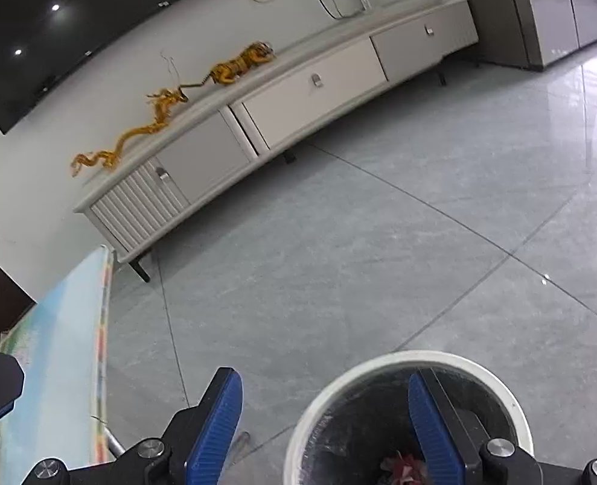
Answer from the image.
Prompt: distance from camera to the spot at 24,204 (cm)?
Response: approximately 128cm

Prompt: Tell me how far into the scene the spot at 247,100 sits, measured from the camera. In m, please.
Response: approximately 1.23m

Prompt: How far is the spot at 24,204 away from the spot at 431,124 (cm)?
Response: approximately 169cm

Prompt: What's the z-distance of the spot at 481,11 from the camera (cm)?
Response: approximately 131cm

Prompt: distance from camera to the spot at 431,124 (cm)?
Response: approximately 128cm

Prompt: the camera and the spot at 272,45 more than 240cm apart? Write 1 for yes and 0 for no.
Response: 0

